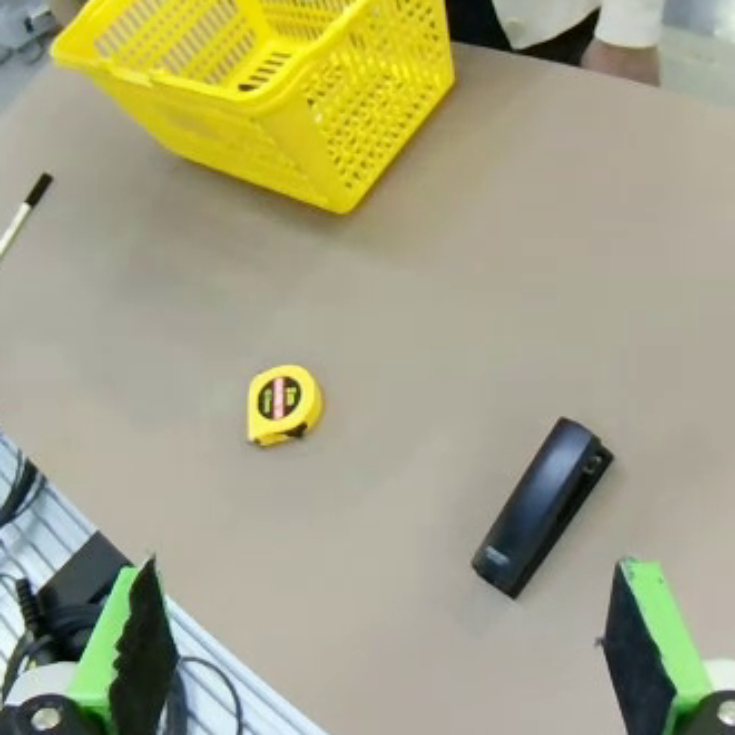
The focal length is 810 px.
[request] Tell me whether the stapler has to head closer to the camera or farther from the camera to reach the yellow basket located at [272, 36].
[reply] farther
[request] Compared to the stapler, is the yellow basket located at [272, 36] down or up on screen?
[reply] up
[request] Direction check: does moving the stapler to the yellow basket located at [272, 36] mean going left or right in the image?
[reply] left
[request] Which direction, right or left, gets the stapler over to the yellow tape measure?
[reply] left
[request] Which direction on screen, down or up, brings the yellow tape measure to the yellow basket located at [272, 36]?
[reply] up
